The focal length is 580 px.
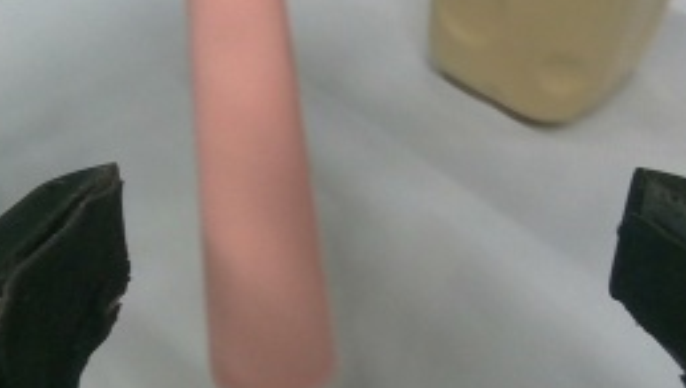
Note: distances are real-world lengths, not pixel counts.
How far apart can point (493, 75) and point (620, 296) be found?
0.172 meters

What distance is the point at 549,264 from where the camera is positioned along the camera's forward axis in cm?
21.8

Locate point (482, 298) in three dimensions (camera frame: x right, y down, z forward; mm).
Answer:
(49, 37, 210)

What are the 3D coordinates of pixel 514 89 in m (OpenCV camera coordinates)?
(0.072, -0.045, 0.247)

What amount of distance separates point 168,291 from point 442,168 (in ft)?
0.399

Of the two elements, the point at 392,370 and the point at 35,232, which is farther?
the point at 392,370

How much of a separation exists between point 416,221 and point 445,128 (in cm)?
5.4

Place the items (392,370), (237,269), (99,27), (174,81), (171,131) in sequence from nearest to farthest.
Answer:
1. (237,269)
2. (392,370)
3. (171,131)
4. (174,81)
5. (99,27)

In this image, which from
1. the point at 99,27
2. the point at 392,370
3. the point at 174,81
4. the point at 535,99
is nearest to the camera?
the point at 392,370

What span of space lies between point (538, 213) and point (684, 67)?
4.88 inches

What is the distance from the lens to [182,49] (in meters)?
0.304

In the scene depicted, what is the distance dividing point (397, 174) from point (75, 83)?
17.3 centimetres

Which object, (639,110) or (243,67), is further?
(639,110)

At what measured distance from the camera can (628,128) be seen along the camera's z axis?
26.1 centimetres

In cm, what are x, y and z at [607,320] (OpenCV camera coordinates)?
(9.0, 4.3, 20.4)

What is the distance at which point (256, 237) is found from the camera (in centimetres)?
12.7

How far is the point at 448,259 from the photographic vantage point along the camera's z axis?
0.722 ft

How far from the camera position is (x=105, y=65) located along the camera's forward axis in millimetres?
298

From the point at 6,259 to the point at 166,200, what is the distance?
180mm

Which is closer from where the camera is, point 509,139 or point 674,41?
point 509,139

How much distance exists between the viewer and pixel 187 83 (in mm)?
286

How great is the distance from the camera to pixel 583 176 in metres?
0.244

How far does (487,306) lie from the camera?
0.683 ft
